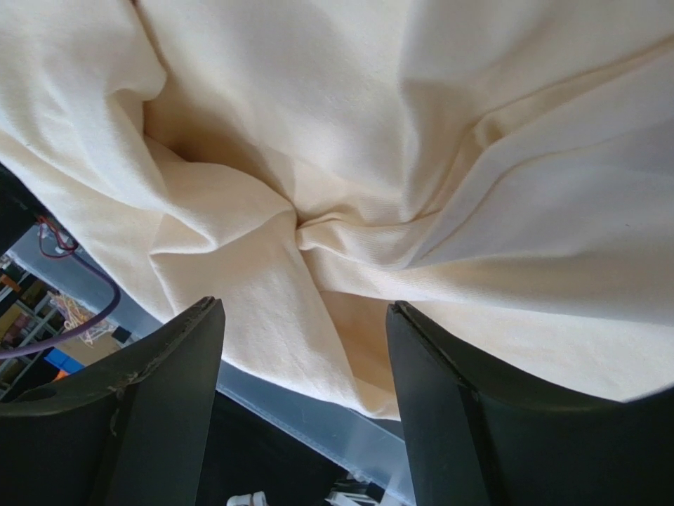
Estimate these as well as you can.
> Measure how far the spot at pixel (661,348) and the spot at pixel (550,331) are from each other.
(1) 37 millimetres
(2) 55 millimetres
(1)
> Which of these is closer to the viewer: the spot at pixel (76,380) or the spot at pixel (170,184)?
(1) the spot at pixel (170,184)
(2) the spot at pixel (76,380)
(2)
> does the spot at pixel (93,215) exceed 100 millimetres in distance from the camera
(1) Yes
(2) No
(1)
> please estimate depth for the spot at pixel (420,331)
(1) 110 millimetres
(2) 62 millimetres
(1)
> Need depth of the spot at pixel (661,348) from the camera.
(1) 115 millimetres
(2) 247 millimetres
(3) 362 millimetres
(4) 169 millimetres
(4)
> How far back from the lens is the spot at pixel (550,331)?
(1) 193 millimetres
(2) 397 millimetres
(1)
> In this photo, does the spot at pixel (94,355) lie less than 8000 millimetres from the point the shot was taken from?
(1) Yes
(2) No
(1)
